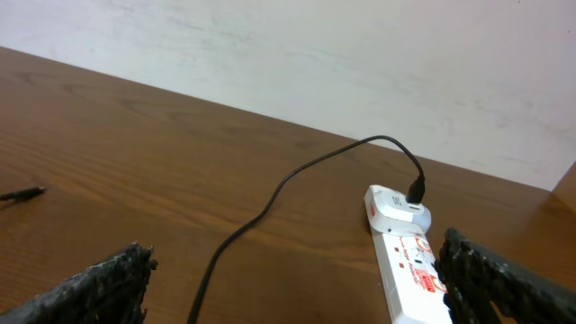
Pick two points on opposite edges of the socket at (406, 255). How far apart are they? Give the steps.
Actual span: about 6.0 cm
Endpoints: (378, 261), (431, 250)
Span in the image = sqrt((431 - 378)^2 + (261 - 250)^2) = 54 px
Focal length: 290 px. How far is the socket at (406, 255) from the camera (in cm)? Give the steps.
Depth = focal length * actual span / span in the image = 290 * 6.0 / 54 = 32.2 cm
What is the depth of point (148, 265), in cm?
9.7
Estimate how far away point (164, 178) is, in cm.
37.3
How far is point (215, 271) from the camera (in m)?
0.275
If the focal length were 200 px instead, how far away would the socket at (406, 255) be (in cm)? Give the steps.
Depth = focal length * actual span / span in the image = 200 * 6.0 / 54 = 22.2 cm
